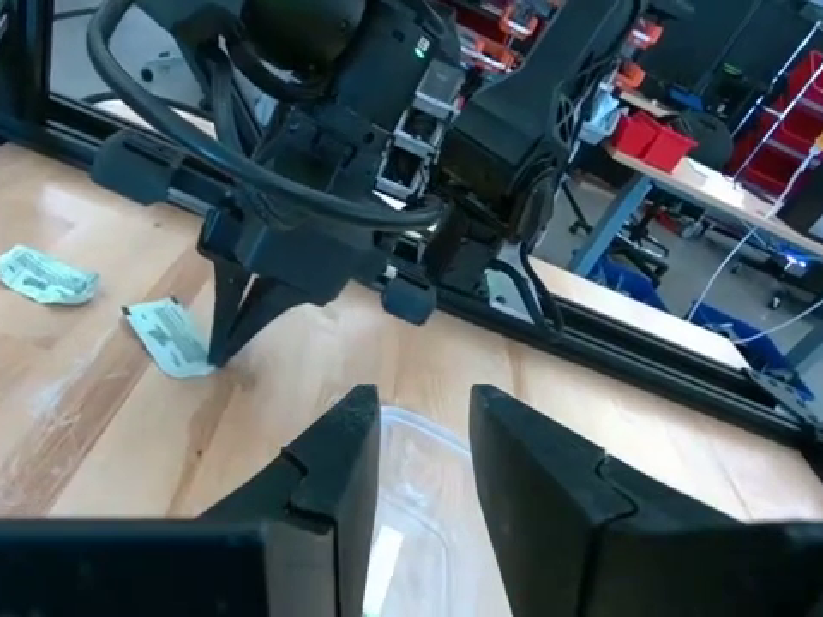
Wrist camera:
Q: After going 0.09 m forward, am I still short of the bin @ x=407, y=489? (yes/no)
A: yes
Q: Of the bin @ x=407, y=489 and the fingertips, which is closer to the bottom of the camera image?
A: the bin @ x=407, y=489
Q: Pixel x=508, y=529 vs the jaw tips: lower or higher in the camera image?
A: lower
